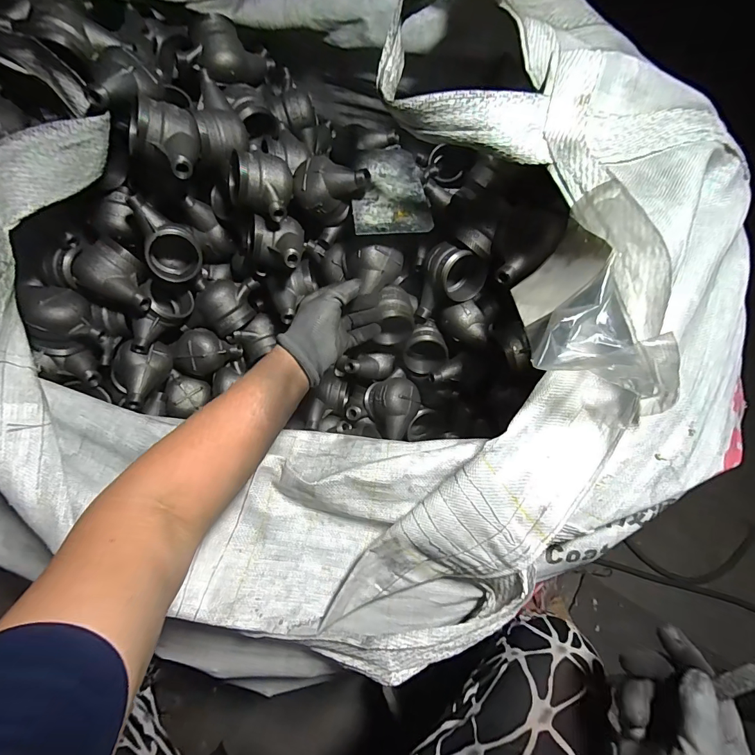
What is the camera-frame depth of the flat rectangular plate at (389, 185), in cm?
62.5
